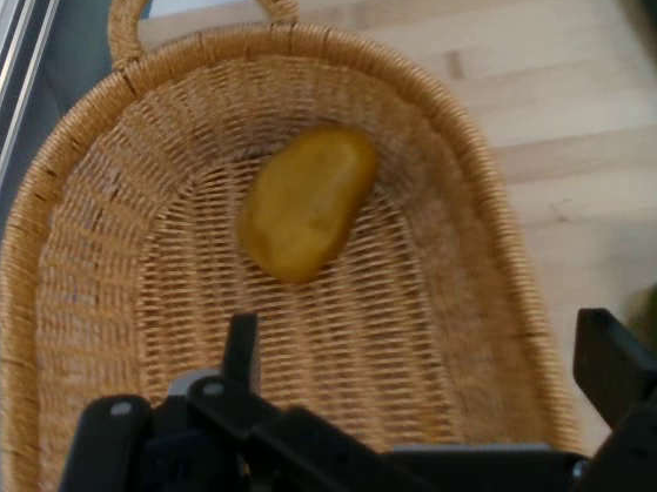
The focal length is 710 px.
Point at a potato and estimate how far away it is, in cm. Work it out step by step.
Position in the image: (307, 202)
Endpoints: (265, 273), (346, 127)
Size in pixels = √((346 − 265)² + (273 − 127)²) = 167 px
Physical size ≈ 9.0 cm
Distance from the camera = focal length × physical size ÷ size in pixels = 710 × 9.0 ÷ 167 = 38.3 cm
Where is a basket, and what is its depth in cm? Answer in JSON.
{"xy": [59, 180], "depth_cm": 40.6}
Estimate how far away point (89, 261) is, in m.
0.425
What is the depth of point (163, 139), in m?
0.445
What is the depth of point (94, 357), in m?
0.403
